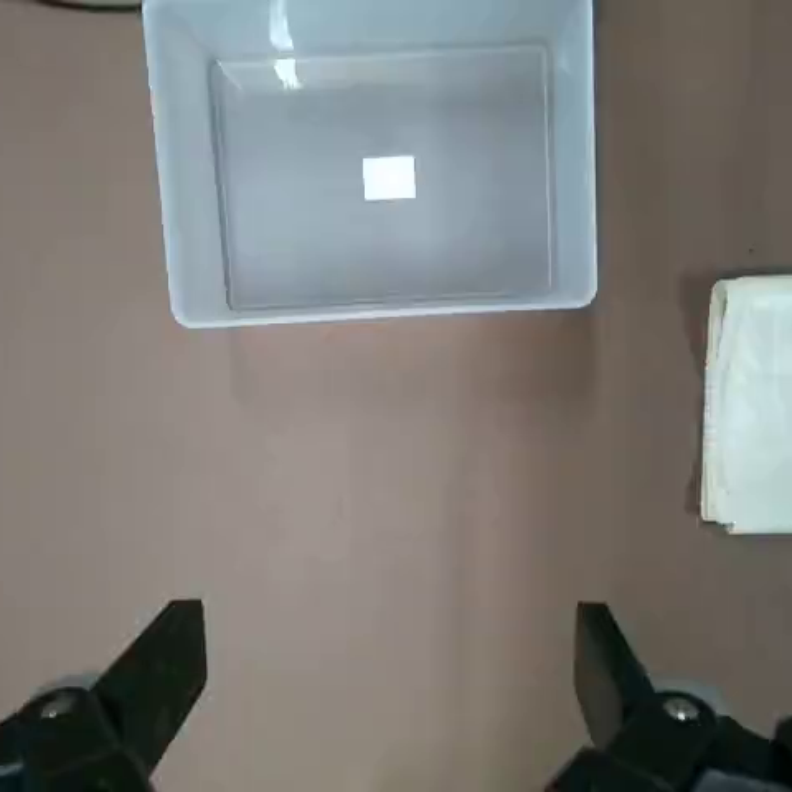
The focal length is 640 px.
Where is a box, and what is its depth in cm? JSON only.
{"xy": [370, 180], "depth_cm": 57.0}
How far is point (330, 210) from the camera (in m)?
0.573
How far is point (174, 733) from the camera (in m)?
0.124
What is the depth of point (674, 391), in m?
0.593
